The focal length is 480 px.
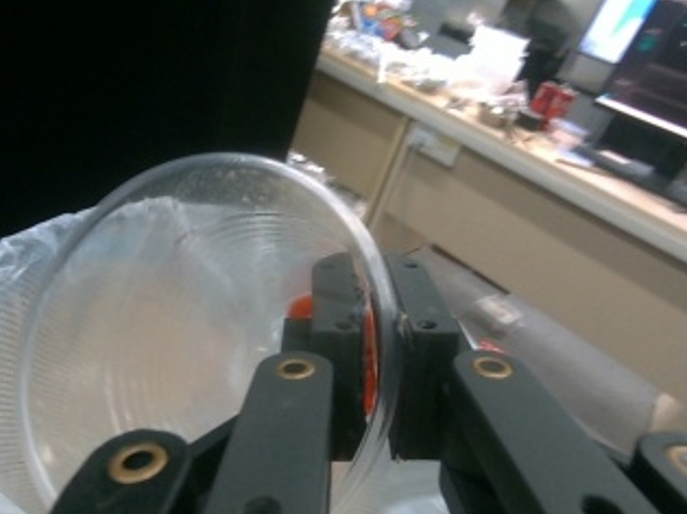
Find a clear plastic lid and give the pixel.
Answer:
(197,325)

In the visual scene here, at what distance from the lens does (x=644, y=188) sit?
1.43 metres

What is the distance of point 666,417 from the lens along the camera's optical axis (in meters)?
1.63

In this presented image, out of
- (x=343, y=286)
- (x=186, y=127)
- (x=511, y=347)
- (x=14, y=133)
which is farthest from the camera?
(x=511, y=347)

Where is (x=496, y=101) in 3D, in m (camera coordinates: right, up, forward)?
(0.486, 0.500, 1.542)

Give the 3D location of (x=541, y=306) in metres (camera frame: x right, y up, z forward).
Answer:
(0.611, -0.152, 1.494)

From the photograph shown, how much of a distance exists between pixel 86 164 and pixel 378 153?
927mm

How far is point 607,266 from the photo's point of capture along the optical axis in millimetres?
1346

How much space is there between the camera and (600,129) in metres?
1.63

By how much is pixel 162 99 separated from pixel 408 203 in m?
0.89

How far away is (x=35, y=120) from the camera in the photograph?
87.0cm

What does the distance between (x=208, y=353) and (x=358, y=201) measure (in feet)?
5.18

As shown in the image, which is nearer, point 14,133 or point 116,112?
point 14,133

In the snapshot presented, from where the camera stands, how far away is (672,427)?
1.50 m

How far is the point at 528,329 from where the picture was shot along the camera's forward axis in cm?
201.7

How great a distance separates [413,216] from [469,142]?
0.33 meters

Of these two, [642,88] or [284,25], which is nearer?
[284,25]

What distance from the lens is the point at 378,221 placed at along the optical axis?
5.683ft
